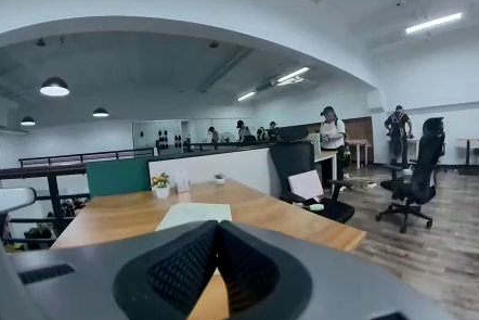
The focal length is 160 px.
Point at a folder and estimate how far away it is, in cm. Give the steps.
Position in the image: (194, 215)
Edges: (164, 217), (230, 208)
Apparent size = √((230 - 164)² + (217 - 208)²) = 67 px
Real size ≈ 24.7 cm
Distance from the camera = focal length · real size / apparent size = 160 · 24.7 / 67 = 59.0 cm
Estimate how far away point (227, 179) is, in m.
1.25
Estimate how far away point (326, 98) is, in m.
4.78
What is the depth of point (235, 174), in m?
1.34
